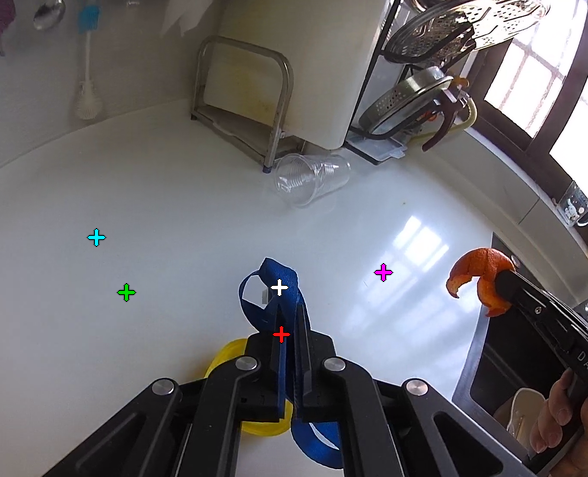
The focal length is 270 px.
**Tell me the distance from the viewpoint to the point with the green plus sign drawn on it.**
20.2 centimetres

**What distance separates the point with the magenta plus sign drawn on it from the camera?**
30.5 centimetres

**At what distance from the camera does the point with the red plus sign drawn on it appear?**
9.6 centimetres

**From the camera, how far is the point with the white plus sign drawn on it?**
11.1 centimetres

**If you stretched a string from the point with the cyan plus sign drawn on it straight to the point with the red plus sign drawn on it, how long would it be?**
24.9 centimetres

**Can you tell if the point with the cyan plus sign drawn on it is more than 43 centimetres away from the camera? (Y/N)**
N

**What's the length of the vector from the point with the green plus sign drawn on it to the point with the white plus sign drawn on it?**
17.3 centimetres

